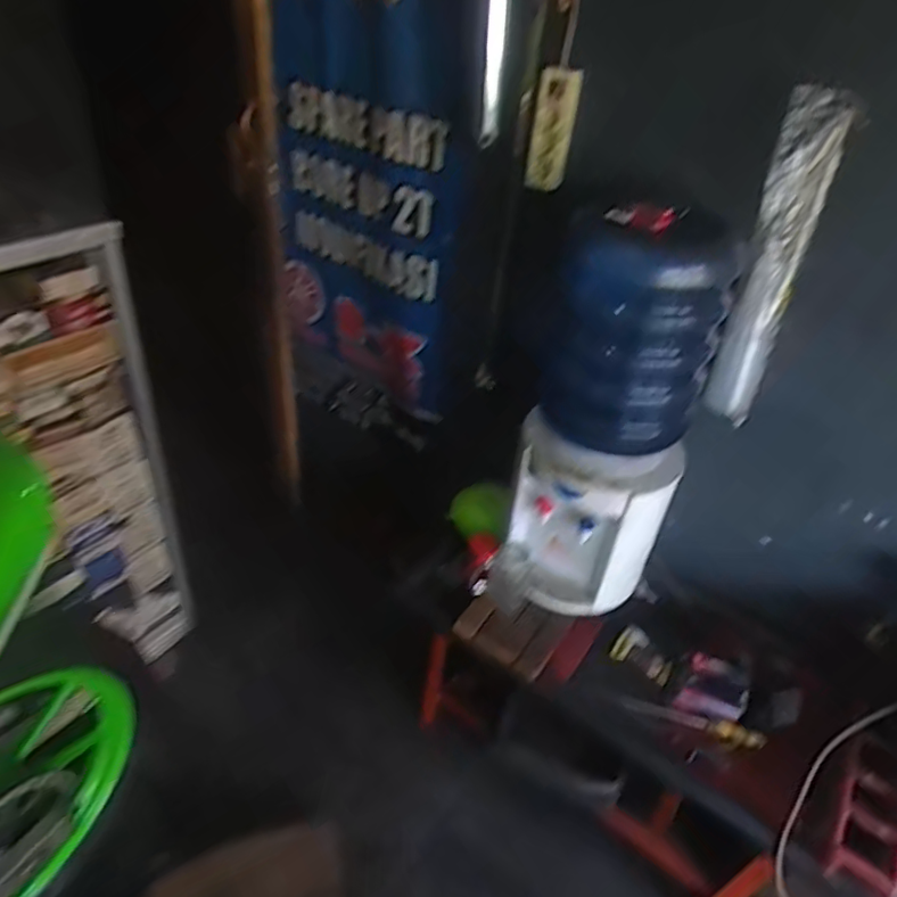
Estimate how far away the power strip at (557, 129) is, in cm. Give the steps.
Edges: (563, 67), (540, 191)
True size ≈ 21.6 cm
Apparent size = sqrt((563 - 540)^2 + (191 - 67)^2) = 126 px
Focal length ≈ 650 px
Depth = focal length * true size / apparent size = 650 * 21.6 / 126 = 111.4 cm
